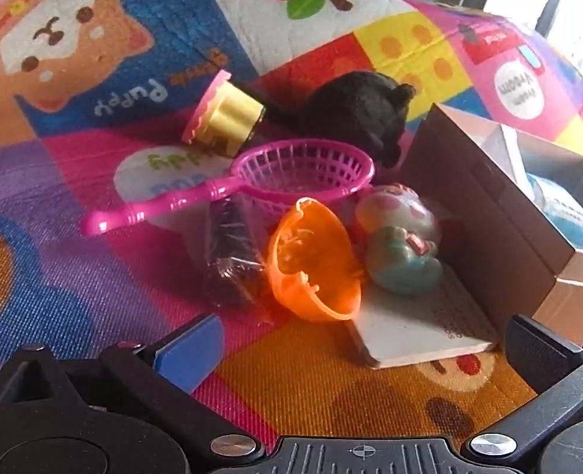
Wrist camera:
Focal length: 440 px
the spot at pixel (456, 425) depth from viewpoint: 0.16 m
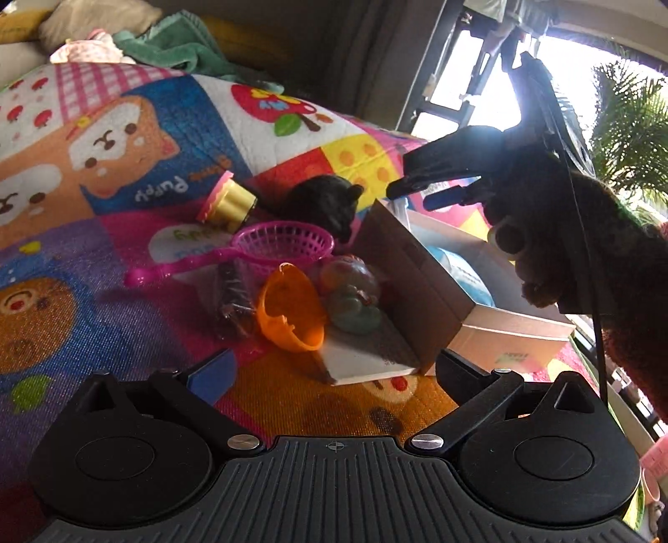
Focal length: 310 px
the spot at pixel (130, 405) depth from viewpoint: 0.07 m
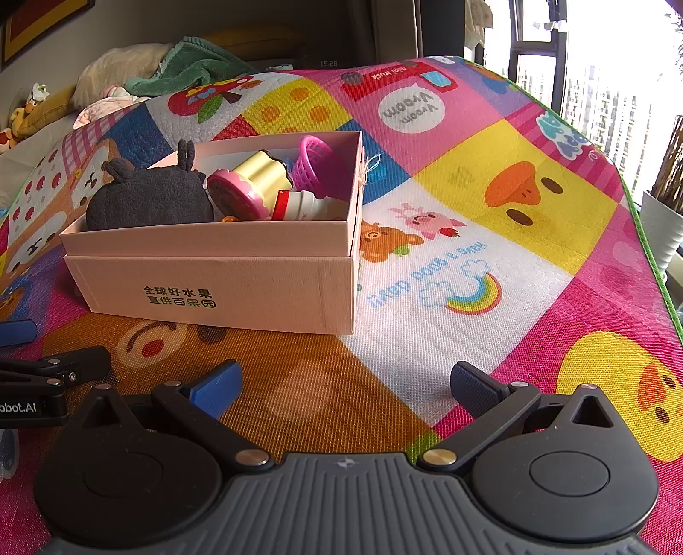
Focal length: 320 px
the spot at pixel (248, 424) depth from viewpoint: 0.13 m
